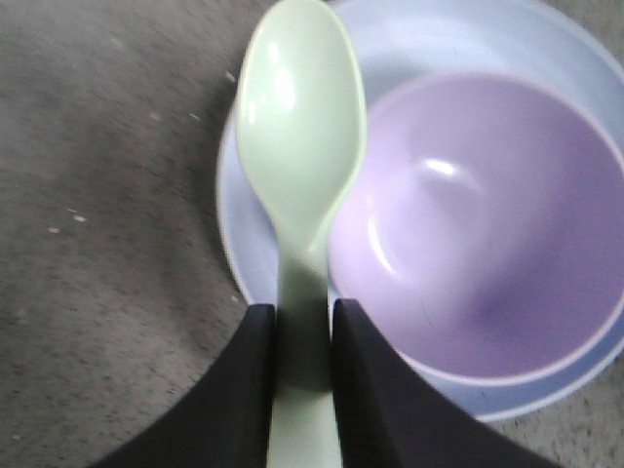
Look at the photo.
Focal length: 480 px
I want to know how far the spoon located at (300,136) is from the bowl located at (487,235). Report lengths in m. -> 0.140
distance from the plate located at (458,40) to point (379,108)? Report lengths in m. -> 0.069
How far do you reckon point (56,364) is from point (528,420)? Report lengths in m. -> 0.230
quick q: the bowl located at (487,235) under 0.5 m from the cam? (yes/no) -> yes
Need depth of point (379,108) from the camera. Report lengths in m. -> 0.220
Report the depth value at point (16,107). Report lengths in m. -> 0.257
whats closer to the camera the plate located at (458,40) or the spoon located at (300,136) -> spoon
